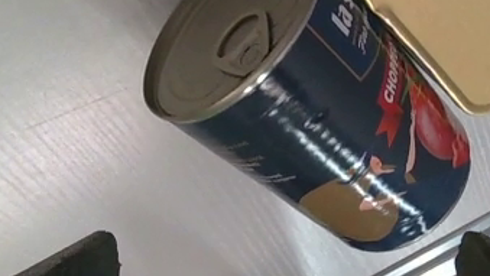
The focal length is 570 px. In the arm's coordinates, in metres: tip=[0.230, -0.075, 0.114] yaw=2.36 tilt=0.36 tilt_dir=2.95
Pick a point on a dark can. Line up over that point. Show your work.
Dark can: pixel (304, 113)
Going straight down, the gripper lands at: (250, 155)
Gap right in the picture ≈ 0.016 m
Gap up in the picture ≈ 0.015 m
Picture right, in the arm's axes = (cos(yaw), sin(yaw)) = (cos(2.36), sin(2.36)) = (-0.710, 0.704)
Picture up, in the arm's axes = (-sin(yaw), cos(yaw)) = (-0.704, -0.710)
Move = gap right × picture right + gap up × picture up = 0.016 × (-0.710, 0.704) + 0.015 × (-0.704, -0.710) = (-0.022, 0.001) m
New position = tip + move = (0.230, -0.075) + (-0.022, 0.001) = (0.208, -0.074) m
Length of the move = √((-0.022)² + 0.001²) = 0.022 m
Already lined up (within 0.02 m)? 0.022 ≥ 0.02, so no
